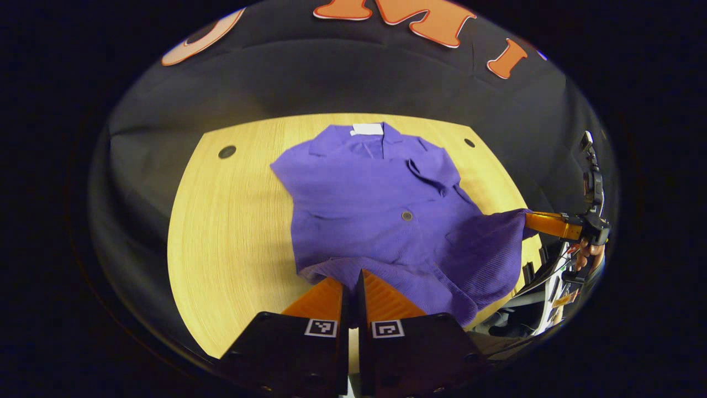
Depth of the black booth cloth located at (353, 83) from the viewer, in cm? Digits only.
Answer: 39.5
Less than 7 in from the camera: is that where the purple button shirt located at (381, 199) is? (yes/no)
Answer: No.
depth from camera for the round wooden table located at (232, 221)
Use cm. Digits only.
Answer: 30.0
